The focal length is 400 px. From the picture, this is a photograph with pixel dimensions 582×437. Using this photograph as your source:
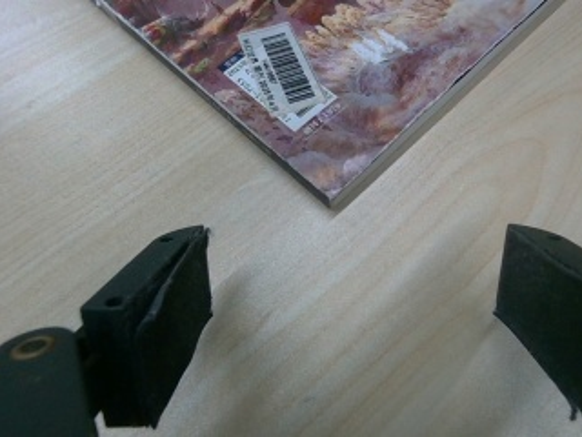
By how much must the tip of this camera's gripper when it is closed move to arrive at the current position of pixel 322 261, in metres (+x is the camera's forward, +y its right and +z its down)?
(0.002, -0.010, 0.005)

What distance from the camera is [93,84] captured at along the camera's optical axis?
0.148 metres

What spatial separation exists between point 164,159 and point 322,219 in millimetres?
56

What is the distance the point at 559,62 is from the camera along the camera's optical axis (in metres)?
0.137

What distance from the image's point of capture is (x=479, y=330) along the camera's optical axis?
10.3cm

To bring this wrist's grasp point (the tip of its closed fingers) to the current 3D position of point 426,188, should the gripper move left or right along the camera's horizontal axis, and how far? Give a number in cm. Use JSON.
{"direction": "right", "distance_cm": 2.3}

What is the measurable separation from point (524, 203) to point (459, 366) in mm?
55

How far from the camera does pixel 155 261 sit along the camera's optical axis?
77 millimetres

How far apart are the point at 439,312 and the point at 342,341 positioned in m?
0.028

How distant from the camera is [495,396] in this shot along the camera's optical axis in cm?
9.6

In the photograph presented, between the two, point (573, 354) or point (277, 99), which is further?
point (277, 99)

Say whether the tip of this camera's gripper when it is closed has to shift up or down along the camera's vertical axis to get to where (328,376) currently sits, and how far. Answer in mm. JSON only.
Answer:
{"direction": "down", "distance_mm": 33}

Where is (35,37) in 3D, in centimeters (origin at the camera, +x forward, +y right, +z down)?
(16.0, -9.8, -7.0)

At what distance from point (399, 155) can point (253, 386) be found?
0.081 m

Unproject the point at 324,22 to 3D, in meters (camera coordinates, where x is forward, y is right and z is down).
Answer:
(0.143, 0.012, -0.071)

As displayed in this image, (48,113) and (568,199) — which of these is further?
(48,113)

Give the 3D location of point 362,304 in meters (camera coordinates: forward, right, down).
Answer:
(0.108, 0.020, 0.024)

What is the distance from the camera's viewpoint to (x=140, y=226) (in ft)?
0.406

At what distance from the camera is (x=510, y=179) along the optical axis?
0.394 ft

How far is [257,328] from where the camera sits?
0.355 ft

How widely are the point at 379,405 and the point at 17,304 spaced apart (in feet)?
0.339

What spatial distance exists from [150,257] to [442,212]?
0.274ft

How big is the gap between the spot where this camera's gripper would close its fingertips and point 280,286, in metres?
0.025

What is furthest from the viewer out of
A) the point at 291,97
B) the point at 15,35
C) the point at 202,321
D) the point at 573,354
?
the point at 15,35

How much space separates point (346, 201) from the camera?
0.121 m

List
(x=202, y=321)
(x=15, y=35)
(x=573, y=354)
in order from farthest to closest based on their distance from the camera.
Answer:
(x=15, y=35) > (x=202, y=321) > (x=573, y=354)
